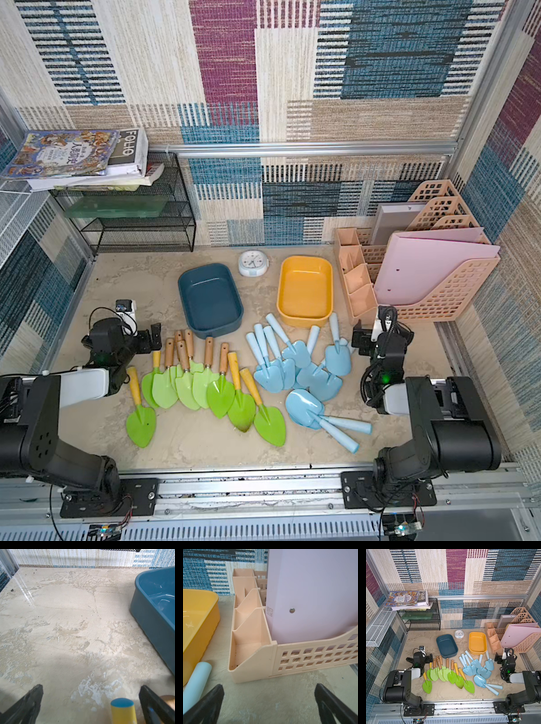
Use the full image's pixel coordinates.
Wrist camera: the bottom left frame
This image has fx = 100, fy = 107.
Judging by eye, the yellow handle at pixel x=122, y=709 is 9.6 centimetres from the camera.
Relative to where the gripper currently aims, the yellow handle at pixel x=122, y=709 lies 2.9 centimetres right and 1.7 centimetres down.
